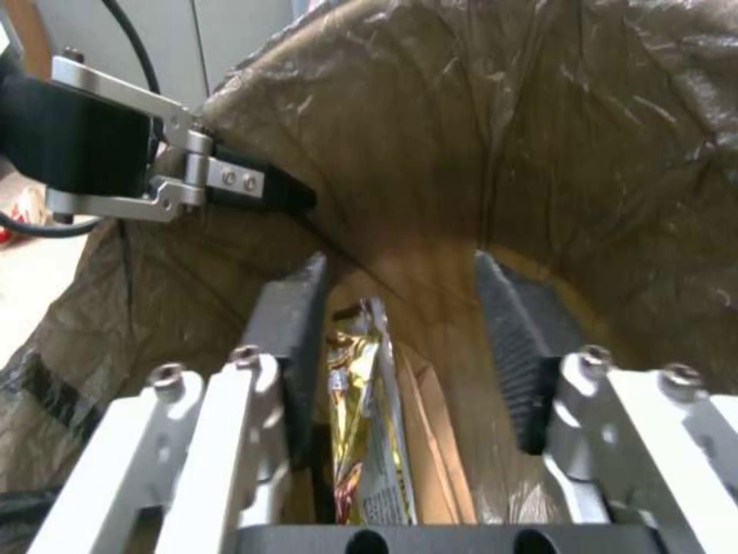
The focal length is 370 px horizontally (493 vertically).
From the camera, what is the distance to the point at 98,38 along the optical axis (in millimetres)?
1196
